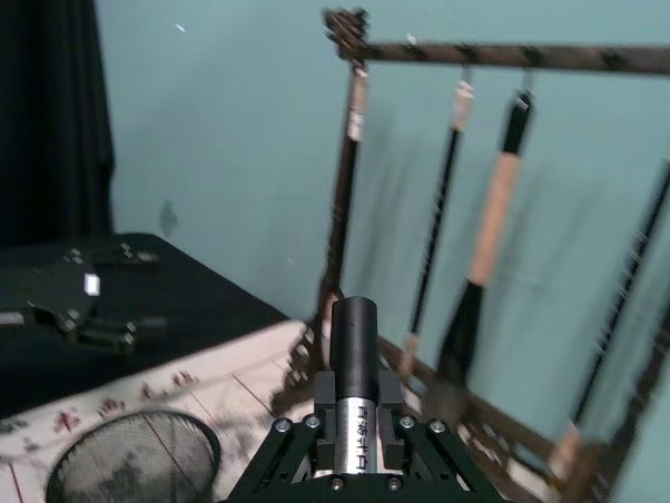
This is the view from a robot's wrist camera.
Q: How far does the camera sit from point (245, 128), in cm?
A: 62.6cm or so.
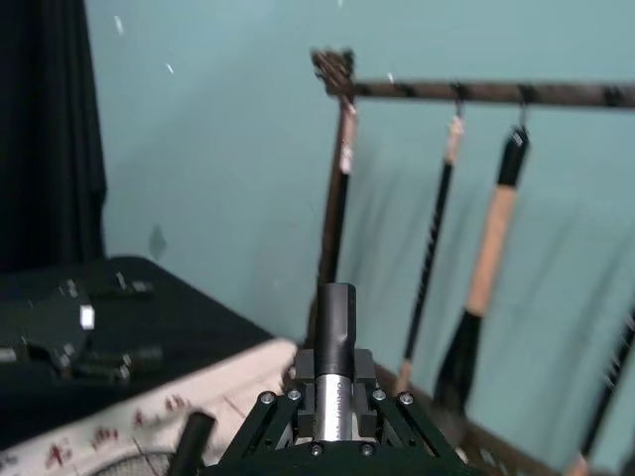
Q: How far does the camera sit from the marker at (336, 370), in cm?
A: 15.3cm or so.
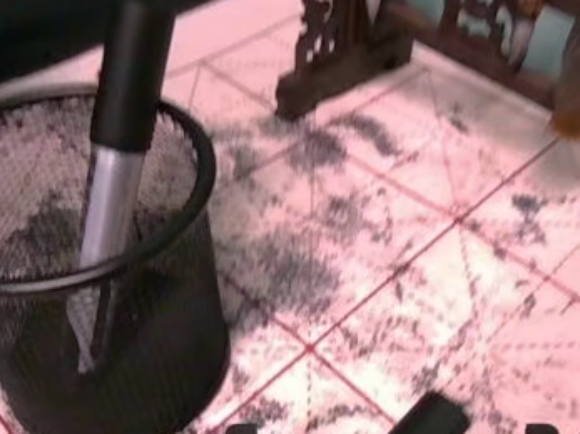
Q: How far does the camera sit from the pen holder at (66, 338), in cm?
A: 19.2cm or so.
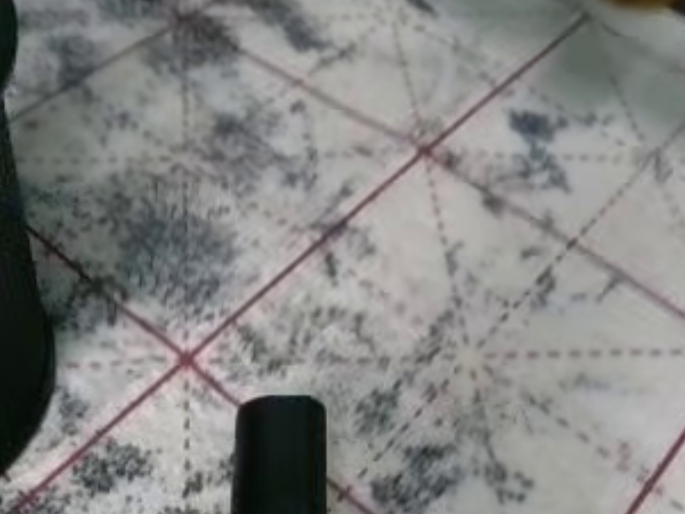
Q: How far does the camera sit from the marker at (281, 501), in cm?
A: 15.4cm or so.
